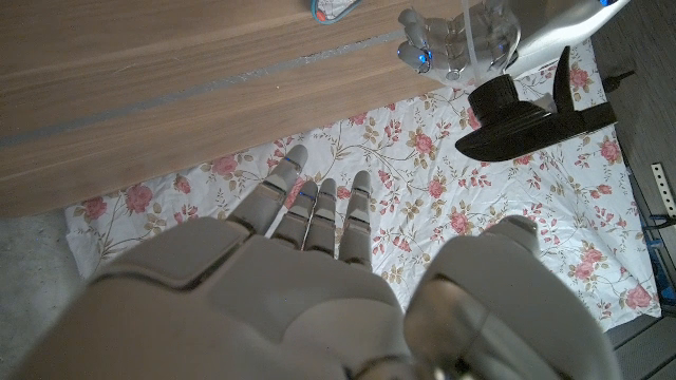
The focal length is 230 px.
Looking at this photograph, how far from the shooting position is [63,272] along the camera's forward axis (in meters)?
0.540

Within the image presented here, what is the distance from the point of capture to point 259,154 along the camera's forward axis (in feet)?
2.017

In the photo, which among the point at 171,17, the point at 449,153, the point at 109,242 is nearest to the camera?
the point at 171,17

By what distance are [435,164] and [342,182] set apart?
0.927 feet

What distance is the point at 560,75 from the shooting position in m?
0.167

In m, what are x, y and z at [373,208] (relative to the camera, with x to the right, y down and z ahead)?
(0.087, 0.026, 0.654)

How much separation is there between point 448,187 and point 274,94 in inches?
20.98

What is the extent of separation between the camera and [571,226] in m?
0.736

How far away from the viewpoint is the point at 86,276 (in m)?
0.529

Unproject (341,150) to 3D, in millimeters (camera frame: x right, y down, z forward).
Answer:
(-1, -124, 655)

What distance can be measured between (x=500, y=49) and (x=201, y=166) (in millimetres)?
626

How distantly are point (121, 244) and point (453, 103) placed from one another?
0.938 m

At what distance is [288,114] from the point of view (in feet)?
1.677

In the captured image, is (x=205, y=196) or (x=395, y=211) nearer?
(x=205, y=196)

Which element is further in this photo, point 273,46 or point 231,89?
point 231,89

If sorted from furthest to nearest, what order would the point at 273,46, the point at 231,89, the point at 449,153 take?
1. the point at 449,153
2. the point at 231,89
3. the point at 273,46

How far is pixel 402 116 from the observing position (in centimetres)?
68.9

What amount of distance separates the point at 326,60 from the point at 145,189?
0.516 meters

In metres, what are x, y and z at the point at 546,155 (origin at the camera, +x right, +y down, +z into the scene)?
(0.661, -0.128, 0.758)

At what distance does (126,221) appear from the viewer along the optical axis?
0.549 metres

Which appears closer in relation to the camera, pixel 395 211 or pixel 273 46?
pixel 273 46

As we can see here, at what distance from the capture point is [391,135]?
0.680 meters

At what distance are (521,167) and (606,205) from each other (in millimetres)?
345
